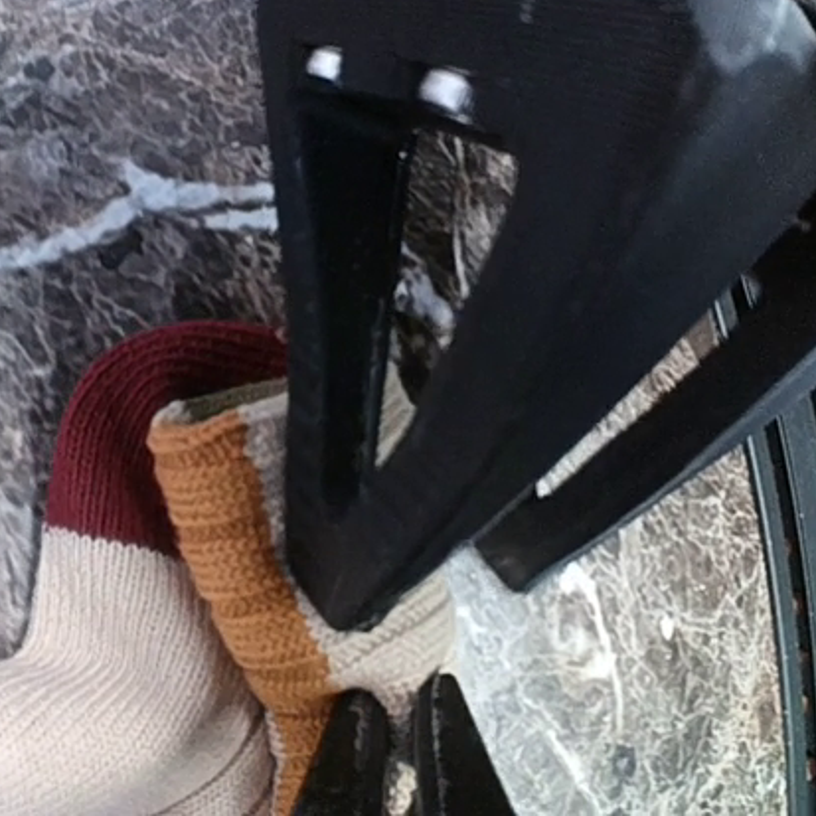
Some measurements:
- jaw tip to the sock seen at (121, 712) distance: 0.04 m
